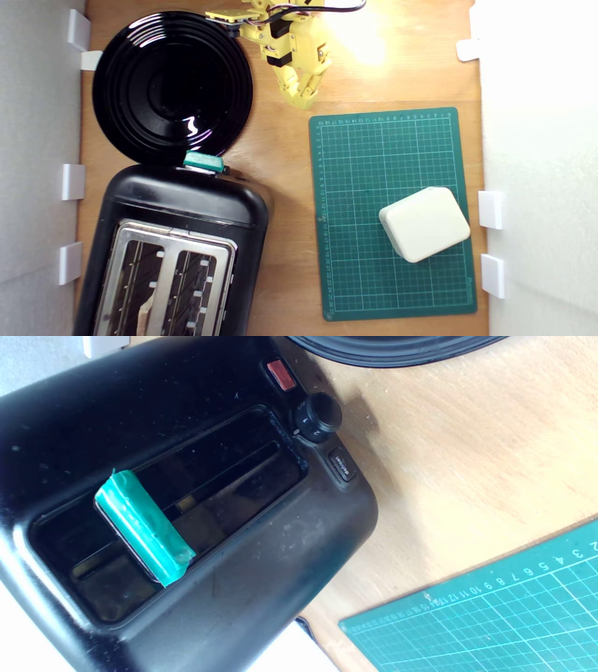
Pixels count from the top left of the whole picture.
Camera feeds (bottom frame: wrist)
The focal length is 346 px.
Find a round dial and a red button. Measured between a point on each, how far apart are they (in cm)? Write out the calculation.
Round dial: pixel (319, 417), depth ~ 23.5 cm
Red button: pixel (281, 375), depth ~ 24.8 cm
Gap in the image plane ~ 4.3 cm
Depth gap = 24.8 - 23.5 = 1.3 cm
Straight-line distance = sqrt(gap in the image plane**2 + depth gap**2) = sqrt(4.3**2 + 1.3**2) = 4.5 cm
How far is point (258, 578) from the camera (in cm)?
20.2
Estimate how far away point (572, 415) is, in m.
0.188
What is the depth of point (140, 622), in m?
0.165
